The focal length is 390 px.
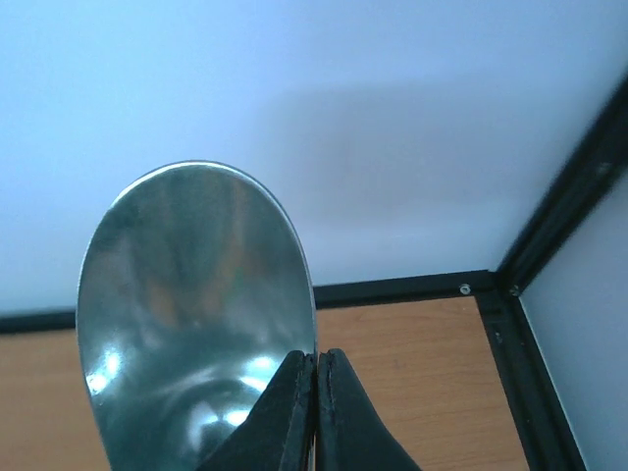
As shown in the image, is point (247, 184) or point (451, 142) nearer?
point (247, 184)

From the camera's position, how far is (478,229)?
0.398m

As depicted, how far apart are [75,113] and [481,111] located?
28.2cm

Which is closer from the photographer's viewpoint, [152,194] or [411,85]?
[152,194]

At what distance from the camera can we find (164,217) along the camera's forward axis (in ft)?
0.414

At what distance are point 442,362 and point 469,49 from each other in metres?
0.303

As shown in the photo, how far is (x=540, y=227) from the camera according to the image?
0.368 m

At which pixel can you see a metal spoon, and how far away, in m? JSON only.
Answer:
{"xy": [190, 303], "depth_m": 0.136}

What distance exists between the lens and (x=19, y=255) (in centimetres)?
39.2

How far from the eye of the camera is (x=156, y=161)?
0.977ft

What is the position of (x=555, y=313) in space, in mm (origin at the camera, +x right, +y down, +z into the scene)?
(255, 83, 402)

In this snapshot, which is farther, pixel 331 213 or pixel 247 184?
pixel 331 213

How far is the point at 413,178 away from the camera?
1.079ft

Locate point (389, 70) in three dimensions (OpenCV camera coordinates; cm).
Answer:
(4.7, -10.5, 24.4)

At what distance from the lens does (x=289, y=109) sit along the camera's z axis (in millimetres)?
265

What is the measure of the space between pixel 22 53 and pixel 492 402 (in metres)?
0.466

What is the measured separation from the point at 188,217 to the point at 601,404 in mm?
407

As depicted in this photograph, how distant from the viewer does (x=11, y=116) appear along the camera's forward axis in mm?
256
